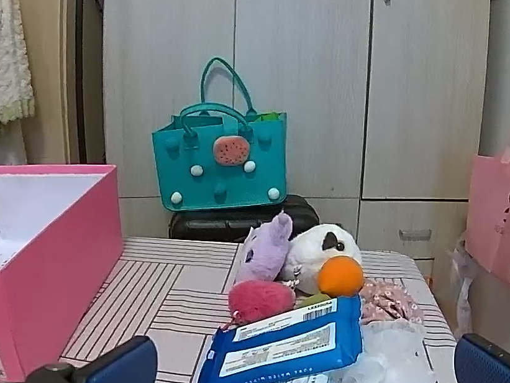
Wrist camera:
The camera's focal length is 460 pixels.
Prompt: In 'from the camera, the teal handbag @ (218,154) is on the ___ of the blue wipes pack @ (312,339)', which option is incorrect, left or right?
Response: Right

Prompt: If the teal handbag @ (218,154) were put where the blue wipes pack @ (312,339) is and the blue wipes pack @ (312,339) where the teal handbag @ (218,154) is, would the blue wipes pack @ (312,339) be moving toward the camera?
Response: No

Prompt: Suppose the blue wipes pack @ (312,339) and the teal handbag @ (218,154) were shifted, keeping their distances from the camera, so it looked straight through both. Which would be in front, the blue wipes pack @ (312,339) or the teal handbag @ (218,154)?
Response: The blue wipes pack

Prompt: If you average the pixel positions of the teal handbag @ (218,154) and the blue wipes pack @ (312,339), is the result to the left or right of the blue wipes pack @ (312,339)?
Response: Left

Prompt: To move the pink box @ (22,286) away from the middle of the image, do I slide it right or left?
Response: Left

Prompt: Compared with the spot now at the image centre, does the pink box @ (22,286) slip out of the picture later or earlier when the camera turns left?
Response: Later

